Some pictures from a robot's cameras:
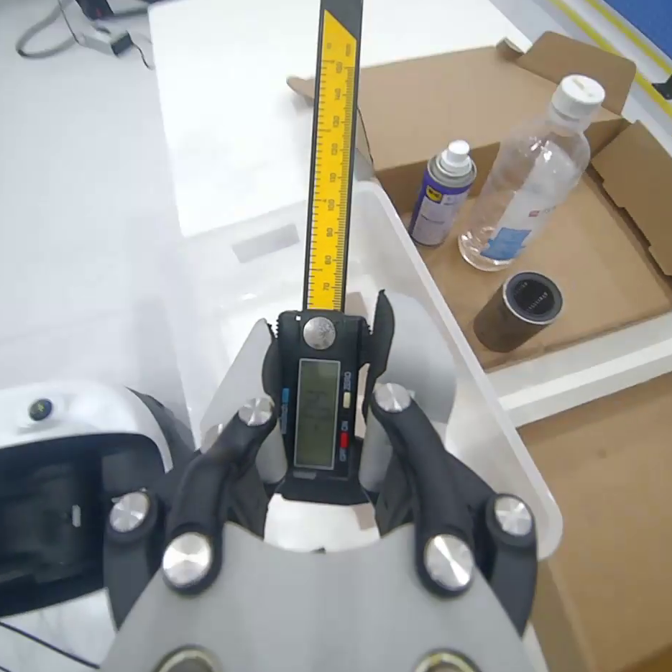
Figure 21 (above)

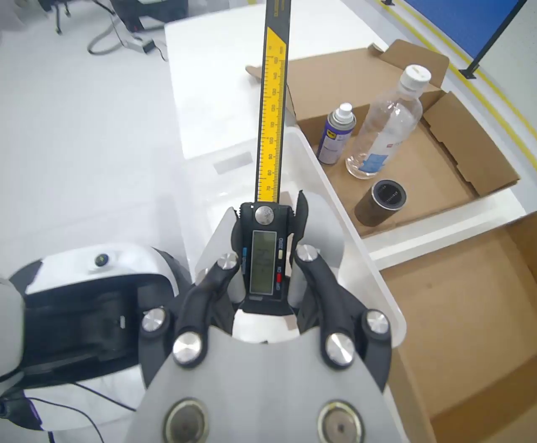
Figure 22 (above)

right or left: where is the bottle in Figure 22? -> right
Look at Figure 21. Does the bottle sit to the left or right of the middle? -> right
